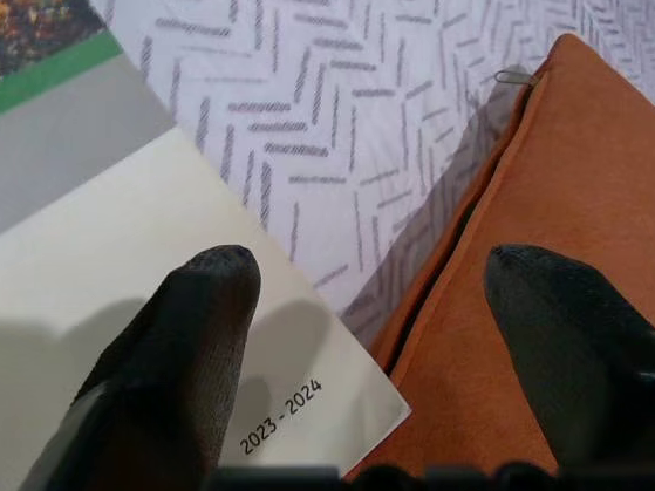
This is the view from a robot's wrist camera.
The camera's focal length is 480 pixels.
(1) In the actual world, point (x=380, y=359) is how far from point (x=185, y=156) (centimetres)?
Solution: approximately 11.7 cm
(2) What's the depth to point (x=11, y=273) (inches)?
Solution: approximately 6.5 in
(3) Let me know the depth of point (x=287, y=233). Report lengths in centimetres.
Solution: approximately 22.6 cm
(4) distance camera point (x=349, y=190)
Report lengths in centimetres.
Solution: approximately 24.9 cm
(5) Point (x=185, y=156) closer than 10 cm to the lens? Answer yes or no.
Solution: no
